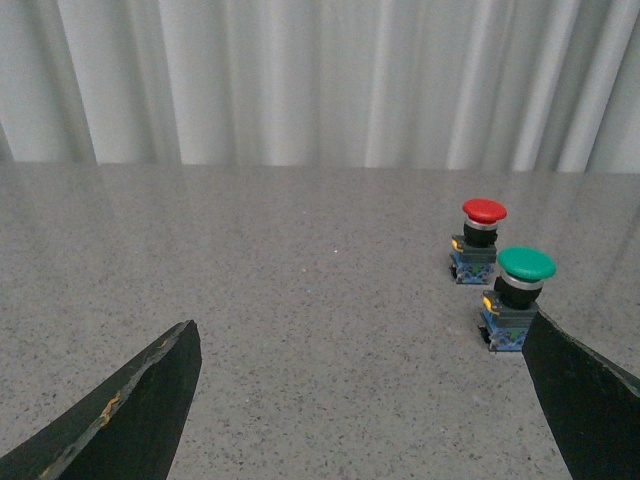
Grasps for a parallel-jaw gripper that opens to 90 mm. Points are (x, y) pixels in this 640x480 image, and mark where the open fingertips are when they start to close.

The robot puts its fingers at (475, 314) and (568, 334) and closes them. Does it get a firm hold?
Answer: No

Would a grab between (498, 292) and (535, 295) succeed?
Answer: No

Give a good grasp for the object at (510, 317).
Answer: [[476, 282], [561, 306]]

